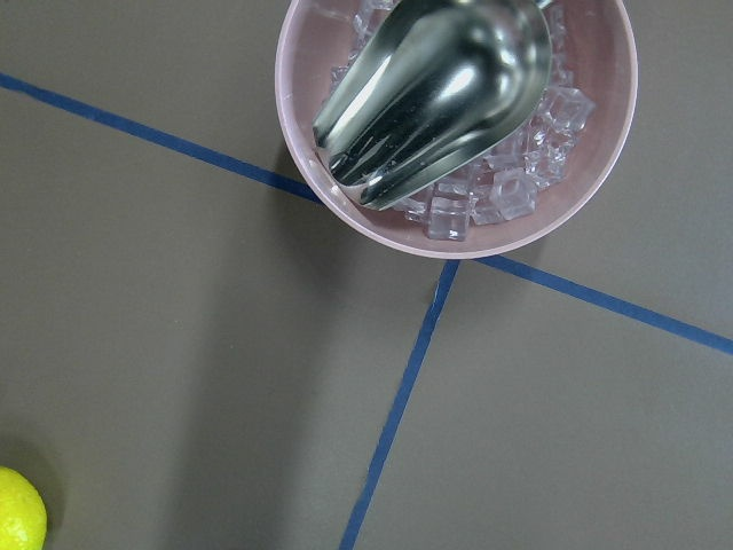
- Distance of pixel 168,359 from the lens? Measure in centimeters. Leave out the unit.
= 40.2
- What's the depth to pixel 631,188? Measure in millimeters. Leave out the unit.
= 385
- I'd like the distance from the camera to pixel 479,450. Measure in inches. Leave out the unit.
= 15.5
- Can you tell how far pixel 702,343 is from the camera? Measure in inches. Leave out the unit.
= 15.2
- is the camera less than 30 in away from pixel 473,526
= yes
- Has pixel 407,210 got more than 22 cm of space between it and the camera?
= yes
